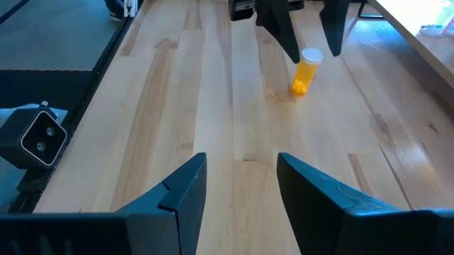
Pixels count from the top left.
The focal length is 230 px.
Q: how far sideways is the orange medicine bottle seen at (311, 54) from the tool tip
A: right: 9.1 centimeters
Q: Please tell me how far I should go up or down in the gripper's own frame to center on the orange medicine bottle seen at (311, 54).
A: up: 4.2 centimeters
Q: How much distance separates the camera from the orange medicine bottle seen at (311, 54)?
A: 28.0 centimeters
